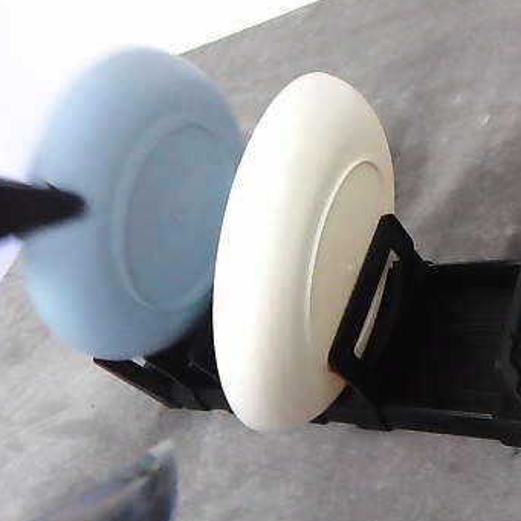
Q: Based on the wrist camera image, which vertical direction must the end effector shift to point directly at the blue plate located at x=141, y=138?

Up

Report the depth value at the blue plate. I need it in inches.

14.8 inches

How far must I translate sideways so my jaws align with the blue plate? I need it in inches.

4.8 inches left

